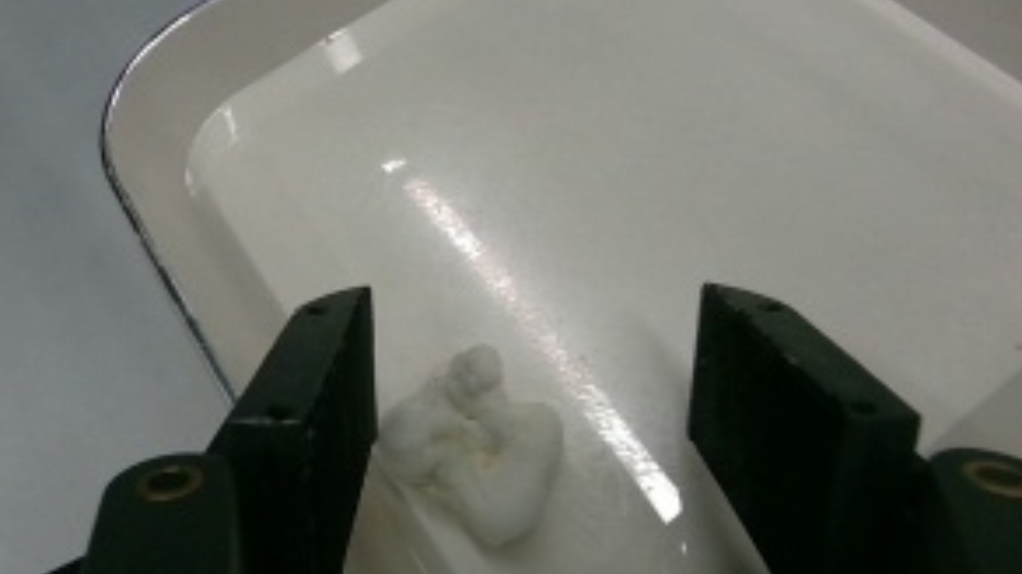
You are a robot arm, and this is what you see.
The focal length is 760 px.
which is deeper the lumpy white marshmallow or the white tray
white tray
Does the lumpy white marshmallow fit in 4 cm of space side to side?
yes
